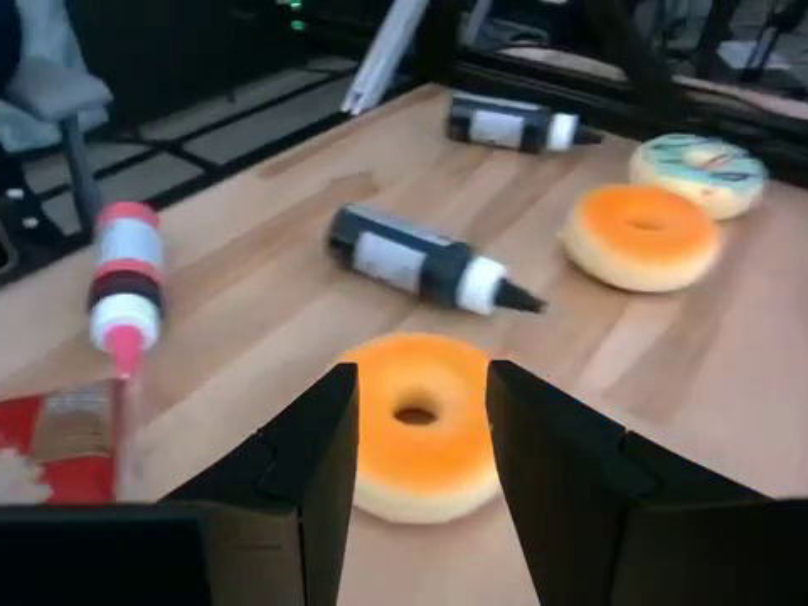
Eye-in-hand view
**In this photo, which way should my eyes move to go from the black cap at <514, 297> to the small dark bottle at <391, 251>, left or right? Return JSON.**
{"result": "left"}

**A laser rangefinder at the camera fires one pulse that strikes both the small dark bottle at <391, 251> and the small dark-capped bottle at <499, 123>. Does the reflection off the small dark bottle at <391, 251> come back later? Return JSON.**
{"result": "no"}

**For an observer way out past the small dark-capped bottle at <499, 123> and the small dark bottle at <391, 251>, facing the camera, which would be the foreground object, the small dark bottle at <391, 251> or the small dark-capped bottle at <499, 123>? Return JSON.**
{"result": "the small dark-capped bottle"}

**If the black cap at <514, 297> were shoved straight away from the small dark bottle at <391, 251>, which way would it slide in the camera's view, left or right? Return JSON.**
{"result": "right"}

